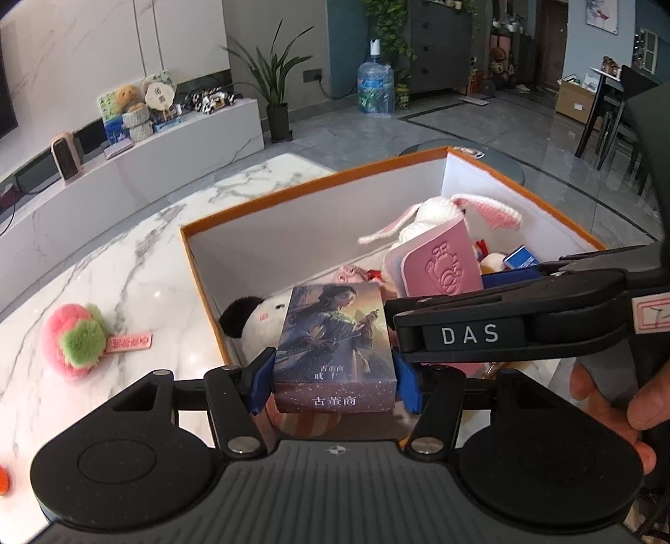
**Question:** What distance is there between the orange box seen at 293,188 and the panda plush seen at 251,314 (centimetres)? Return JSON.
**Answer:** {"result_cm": 10.8}

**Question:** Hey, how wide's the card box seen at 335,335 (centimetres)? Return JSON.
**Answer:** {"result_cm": 5.1}

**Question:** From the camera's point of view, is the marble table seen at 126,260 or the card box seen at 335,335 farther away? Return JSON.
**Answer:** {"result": "marble table"}

